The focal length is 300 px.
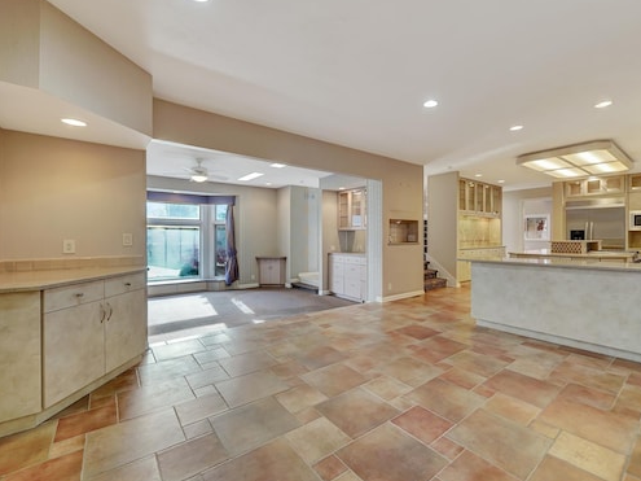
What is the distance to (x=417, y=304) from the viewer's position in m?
5.50

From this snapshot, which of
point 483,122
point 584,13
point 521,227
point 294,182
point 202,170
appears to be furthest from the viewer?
point 521,227

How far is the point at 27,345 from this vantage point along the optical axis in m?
2.25

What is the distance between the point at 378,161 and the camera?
222 inches

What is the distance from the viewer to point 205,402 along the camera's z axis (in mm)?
2461

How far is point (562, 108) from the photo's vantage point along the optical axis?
3258mm

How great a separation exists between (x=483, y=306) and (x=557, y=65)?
286 cm

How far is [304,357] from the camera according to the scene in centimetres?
326

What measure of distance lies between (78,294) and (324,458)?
7.29 ft

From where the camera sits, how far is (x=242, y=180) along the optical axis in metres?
7.73

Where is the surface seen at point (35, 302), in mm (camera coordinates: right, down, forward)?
(-1909, 422, 2277)

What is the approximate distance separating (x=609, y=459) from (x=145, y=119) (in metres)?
4.30

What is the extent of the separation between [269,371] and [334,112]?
9.81 ft

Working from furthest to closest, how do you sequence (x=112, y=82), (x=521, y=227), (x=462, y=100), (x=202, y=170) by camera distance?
1. (x=521, y=227)
2. (x=202, y=170)
3. (x=462, y=100)
4. (x=112, y=82)

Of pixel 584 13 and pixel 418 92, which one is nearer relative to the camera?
pixel 584 13

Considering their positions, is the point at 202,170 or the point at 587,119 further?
the point at 202,170

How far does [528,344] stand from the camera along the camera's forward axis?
331 centimetres

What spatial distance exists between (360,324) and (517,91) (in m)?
3.44

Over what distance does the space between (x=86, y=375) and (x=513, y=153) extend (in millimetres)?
6557

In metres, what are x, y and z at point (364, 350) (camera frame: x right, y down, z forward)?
(0.53, 1.24, 3.37)

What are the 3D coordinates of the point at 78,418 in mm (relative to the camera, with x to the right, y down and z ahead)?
(-1698, 1266, 2364)

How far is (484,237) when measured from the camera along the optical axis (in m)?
8.16

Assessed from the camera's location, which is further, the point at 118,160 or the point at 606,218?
the point at 606,218
